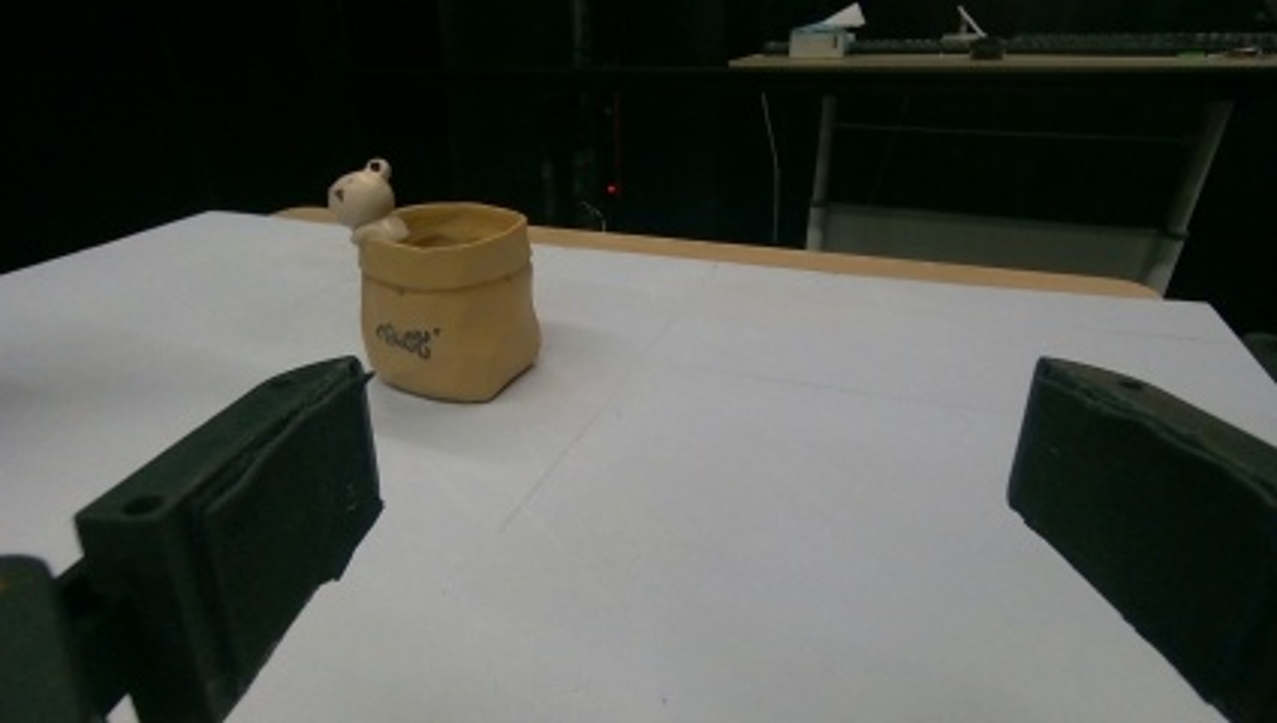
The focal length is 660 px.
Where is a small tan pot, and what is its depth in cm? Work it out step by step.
Position in the image: (450, 314)
Endpoints: (361, 305), (530, 298)
Apparent span = √((530 - 361)² + (305 - 298)²) = 169 px
Physical span ≈ 7.7 cm
Depth = focal length · physical span / apparent span = 660 · 7.7 / 169 = 30.1 cm
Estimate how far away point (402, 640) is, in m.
0.192
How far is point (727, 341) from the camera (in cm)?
35.7
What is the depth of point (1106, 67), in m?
0.922
